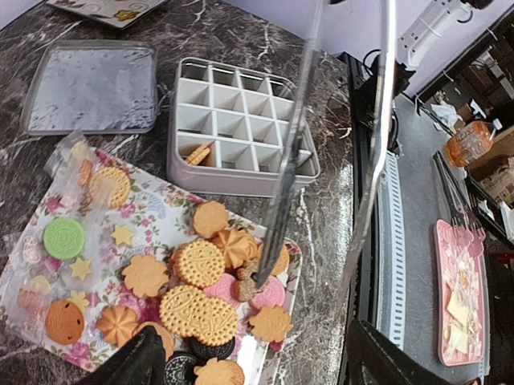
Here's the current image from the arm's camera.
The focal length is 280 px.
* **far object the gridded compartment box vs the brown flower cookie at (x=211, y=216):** the gridded compartment box
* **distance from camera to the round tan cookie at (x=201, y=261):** 262 mm
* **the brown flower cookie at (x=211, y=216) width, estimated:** 40 mm
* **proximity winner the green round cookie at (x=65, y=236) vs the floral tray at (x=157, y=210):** the green round cookie
